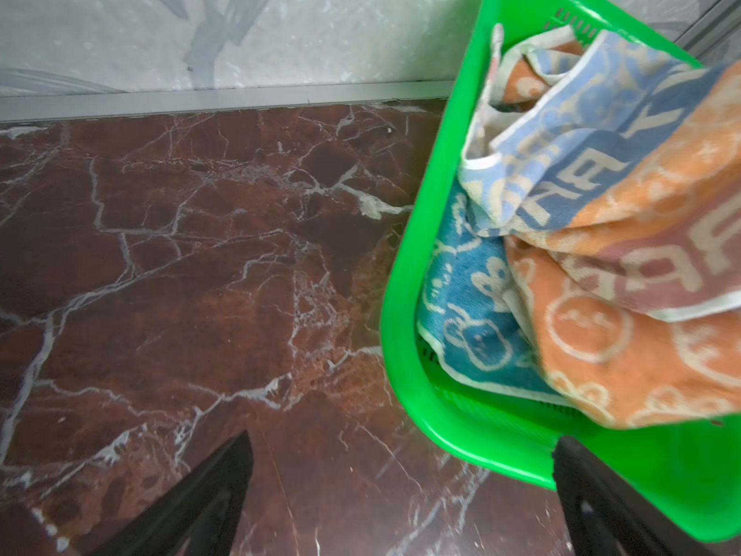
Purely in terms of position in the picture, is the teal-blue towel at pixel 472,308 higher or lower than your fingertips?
The teal-blue towel at pixel 472,308 is higher in the picture.
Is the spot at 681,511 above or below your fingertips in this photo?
In the photo, the spot at 681,511 is below the fingertips.
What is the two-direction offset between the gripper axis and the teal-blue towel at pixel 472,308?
Move the gripper 0.062 m right and 0.051 m down.
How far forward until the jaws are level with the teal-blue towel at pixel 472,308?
The teal-blue towel at pixel 472,308: 0.160 m.
